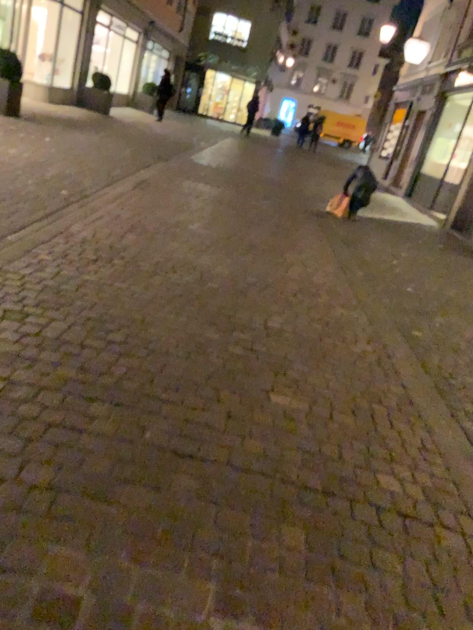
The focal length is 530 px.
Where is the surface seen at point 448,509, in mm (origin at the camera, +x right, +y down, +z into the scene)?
(883, 836, 2189)

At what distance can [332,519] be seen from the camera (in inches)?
75.1

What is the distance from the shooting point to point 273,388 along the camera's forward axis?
8.84 ft

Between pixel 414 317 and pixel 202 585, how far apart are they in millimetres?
3611

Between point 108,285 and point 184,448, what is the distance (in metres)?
1.66

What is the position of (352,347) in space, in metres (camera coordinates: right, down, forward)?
(0.80, 0.27, 3.61)

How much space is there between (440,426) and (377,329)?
1268 millimetres

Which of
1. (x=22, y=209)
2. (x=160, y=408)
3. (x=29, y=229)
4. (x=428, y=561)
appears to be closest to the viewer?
(x=428, y=561)

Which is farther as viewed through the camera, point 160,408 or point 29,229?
point 29,229

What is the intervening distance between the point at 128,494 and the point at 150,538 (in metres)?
0.19

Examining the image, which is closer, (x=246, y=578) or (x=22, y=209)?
(x=246, y=578)

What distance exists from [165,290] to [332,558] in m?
2.22

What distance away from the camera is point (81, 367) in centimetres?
241

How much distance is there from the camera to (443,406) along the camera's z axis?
3174 millimetres

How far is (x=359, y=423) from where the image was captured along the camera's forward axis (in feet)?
8.71

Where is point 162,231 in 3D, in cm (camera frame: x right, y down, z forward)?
(-69, -73, 498)

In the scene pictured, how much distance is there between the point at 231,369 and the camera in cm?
276

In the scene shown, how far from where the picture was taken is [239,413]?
238cm

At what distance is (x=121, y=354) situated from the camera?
261 centimetres

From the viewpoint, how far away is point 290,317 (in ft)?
12.3

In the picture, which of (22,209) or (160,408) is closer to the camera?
(160,408)

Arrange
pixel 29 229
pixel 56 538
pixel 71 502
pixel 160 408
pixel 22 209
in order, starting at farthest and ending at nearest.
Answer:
pixel 22 209 → pixel 29 229 → pixel 160 408 → pixel 71 502 → pixel 56 538

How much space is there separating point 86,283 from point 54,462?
1754 mm
